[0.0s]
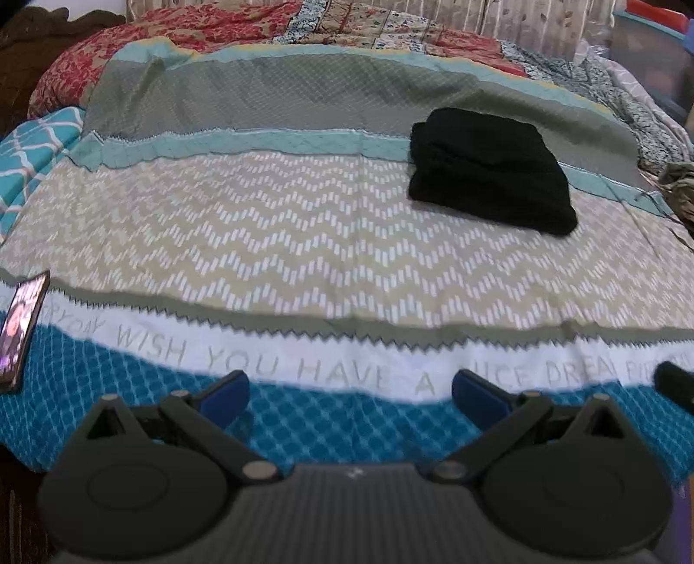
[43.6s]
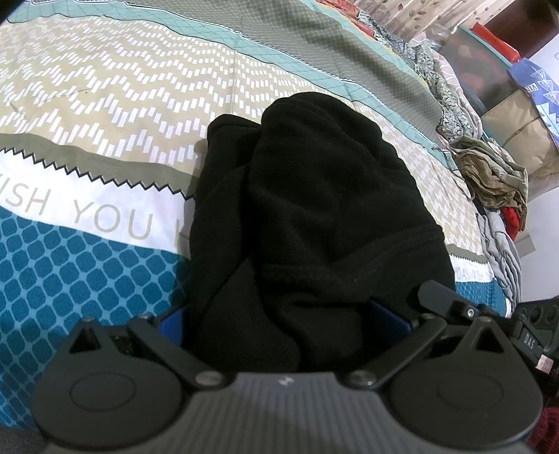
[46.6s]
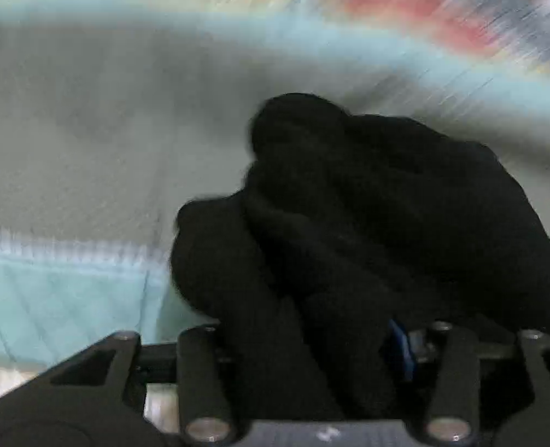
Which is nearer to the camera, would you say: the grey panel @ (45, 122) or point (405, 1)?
The grey panel @ (45, 122).
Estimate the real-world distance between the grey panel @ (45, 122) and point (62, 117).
About 0.6 inches.
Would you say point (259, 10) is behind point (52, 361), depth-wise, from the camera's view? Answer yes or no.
Yes.
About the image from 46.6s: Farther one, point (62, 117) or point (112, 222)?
Point (62, 117).
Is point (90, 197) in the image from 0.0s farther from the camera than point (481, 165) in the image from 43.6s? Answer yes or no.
No.
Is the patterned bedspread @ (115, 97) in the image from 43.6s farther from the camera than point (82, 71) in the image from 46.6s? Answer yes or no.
No.
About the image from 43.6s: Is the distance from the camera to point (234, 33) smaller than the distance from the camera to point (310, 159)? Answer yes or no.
No.
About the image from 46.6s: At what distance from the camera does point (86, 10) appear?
About 12.2 inches.
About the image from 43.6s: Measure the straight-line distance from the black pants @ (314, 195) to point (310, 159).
About 0.8 inches.
